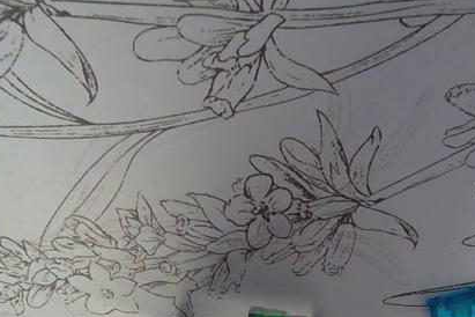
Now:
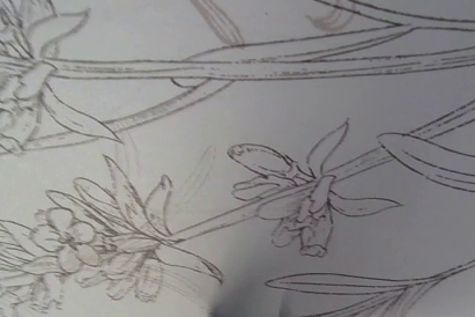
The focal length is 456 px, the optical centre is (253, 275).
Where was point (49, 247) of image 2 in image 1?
[240, 220]
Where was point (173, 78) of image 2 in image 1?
[402, 18]
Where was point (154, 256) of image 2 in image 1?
[350, 220]
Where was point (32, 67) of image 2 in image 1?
[261, 20]
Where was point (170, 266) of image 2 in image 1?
[365, 231]
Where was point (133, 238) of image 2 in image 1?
[331, 202]
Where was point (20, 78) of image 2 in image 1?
[246, 33]
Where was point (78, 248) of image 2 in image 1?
[270, 218]
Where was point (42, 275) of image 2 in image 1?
[226, 254]
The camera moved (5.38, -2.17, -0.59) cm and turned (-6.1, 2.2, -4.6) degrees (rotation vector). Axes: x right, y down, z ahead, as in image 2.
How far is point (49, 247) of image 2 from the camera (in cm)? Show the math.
Same point in image 1: (240, 220)
Lens distortion: small
With the camera's turn undone = (240, 220) rotated by (6.1, -2.2, 4.6) degrees = (229, 168)
Disparity in x = 229 − 49 = 180 px
Pixels from centre = 229 − 253 = -24 px
Depth = (focal length × move right − pixels from centre × move ahead) / disparity = (456 × 5.38 − (-24) × (-0.59)) / 180 = (2453.28 − 14.16) / 180 = 2439.12 / 180 = 13.6 cm
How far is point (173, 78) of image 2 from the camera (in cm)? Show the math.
Same point in image 1: (402, 18)
Lens distortion: small
With the camera's turn undone = (402, 18) rotated by (6.1, -2.2, 4.6) degrees = (415, -33)
Disparity in x = 415 − 173 = 242 px
Pixels from centre = 415 − 253 = 162 px
Depth = (focal length × move right − pixels from centre × move ahead) / disparity = (456 × 5.38 − 162 × (-0.59)) / 242 = (2453.28 − (-95.58)) / 242 = 2548.86 / 242 = 10.5 cm
